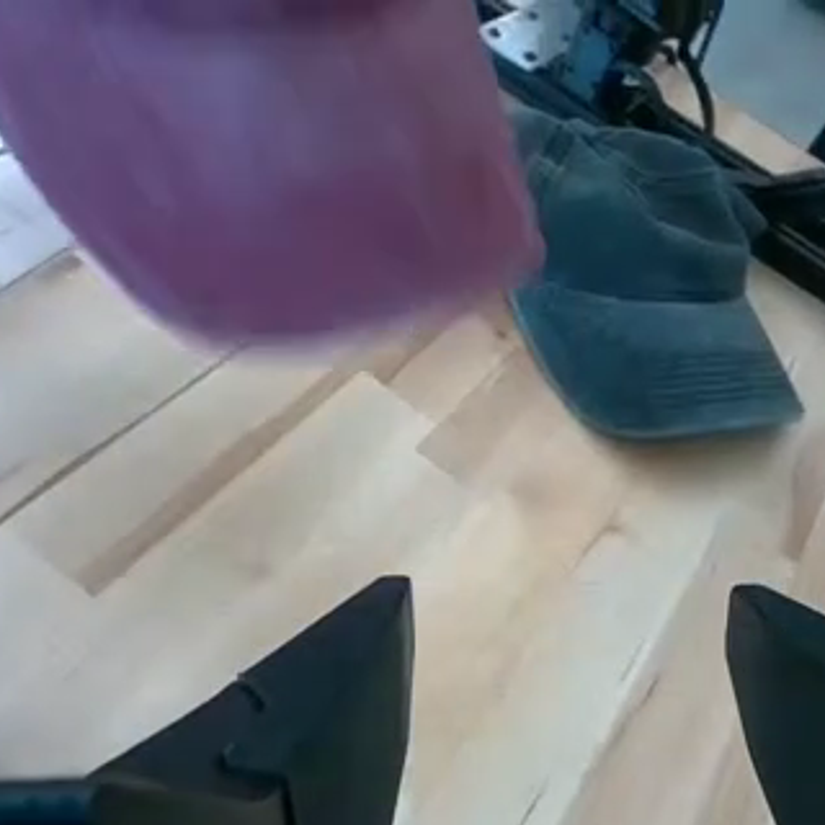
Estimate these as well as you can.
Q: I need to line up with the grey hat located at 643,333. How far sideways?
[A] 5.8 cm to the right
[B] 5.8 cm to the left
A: [A] 5.8 cm to the right
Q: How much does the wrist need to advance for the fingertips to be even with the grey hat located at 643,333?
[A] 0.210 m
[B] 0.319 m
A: [B] 0.319 m
